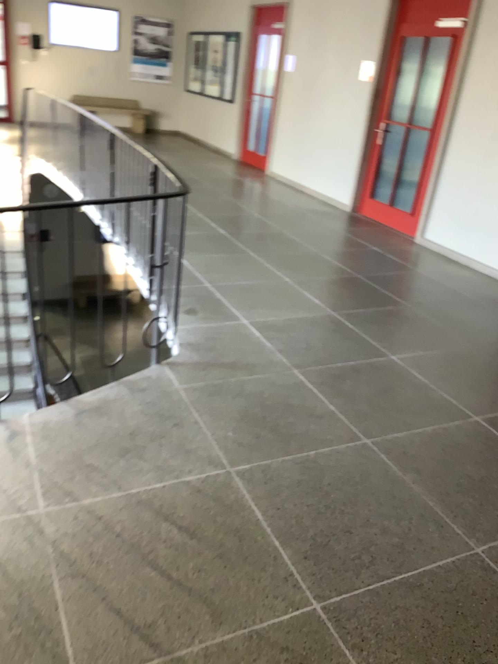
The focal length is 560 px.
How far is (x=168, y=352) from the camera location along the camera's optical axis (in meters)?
3.15

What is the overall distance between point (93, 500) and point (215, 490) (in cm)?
46

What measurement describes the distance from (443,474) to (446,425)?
1.36ft

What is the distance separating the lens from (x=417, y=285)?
4.72 meters

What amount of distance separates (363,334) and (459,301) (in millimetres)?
1243

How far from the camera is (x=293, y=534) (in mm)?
2002

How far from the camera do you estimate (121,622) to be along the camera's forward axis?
1.61 m

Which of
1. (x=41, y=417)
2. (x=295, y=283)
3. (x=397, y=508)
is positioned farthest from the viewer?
(x=295, y=283)

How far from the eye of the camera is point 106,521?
1959 millimetres

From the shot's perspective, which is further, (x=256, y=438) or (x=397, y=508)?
(x=256, y=438)

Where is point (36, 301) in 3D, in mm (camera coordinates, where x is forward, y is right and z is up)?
(2340, -895, 122)

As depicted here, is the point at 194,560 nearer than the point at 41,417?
Yes

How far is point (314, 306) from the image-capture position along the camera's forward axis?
406 cm

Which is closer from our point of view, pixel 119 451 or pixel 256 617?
pixel 256 617

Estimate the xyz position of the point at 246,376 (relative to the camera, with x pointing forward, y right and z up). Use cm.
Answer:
(302, -2, -25)

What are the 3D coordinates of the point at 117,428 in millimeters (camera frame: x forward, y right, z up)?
(2461, -587, -431)

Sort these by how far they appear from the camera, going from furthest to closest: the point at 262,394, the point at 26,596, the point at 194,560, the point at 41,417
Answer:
1. the point at 262,394
2. the point at 41,417
3. the point at 194,560
4. the point at 26,596

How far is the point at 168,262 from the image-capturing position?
3.04m

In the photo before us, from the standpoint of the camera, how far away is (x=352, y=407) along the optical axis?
2846mm

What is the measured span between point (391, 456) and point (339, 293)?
206 centimetres

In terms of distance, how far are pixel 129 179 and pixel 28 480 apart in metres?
2.80

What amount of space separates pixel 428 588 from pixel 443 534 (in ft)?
0.95

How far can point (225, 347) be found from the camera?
3299 mm
